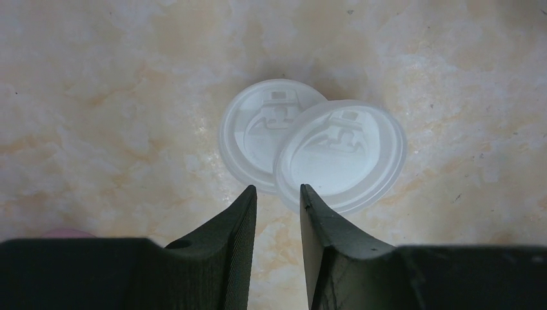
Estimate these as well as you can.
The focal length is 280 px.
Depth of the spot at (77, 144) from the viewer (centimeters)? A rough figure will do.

25 centimeters

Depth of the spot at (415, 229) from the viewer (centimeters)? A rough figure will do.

25 centimeters

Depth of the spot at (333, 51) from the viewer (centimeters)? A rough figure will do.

21 centimeters

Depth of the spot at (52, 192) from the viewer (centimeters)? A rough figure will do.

26 centimeters

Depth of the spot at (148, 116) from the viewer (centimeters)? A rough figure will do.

23 centimeters

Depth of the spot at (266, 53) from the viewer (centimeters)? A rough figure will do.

21 centimeters

